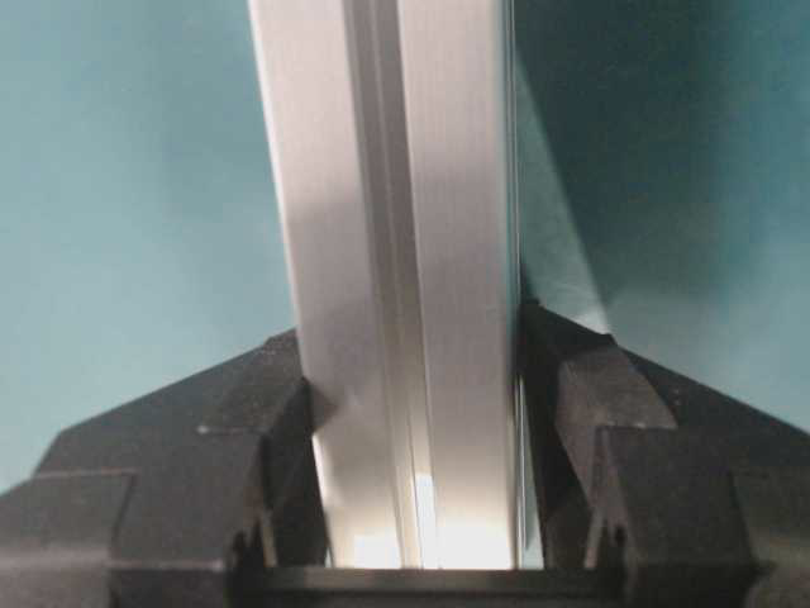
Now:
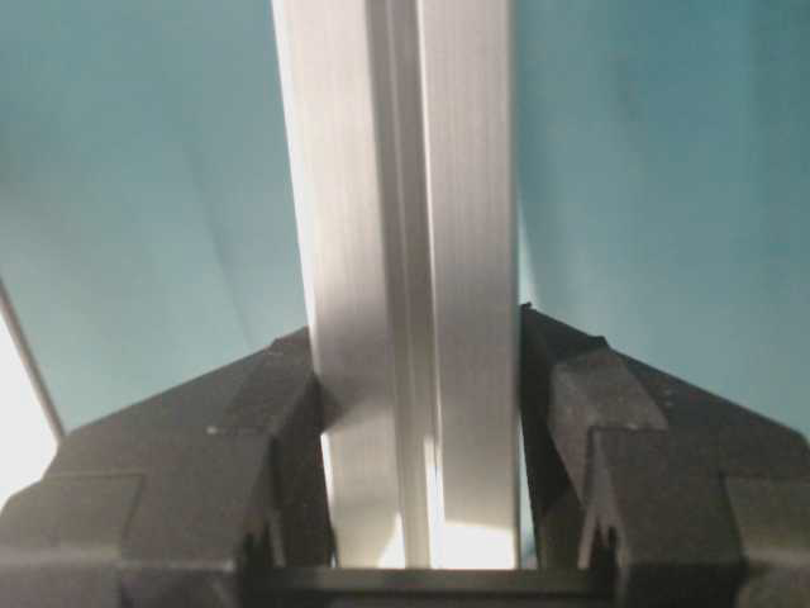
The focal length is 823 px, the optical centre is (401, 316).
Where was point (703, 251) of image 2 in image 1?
out of view
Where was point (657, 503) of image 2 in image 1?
on the gripper
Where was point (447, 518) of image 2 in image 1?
moved
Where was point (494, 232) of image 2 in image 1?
moved
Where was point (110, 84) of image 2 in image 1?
out of view
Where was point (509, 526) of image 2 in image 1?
moved
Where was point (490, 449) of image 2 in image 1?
moved
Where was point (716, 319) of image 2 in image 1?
out of view
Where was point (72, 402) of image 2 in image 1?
out of view
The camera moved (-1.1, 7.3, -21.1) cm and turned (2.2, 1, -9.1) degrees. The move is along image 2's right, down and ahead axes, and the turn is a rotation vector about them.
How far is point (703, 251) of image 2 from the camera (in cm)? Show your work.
Same point in image 1: out of view, so can't triangulate
Depth: about 36.3 cm
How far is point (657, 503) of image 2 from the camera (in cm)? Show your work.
Same point in image 1: it moves with the camera, so can't triangulate
Depth: about 7.5 cm
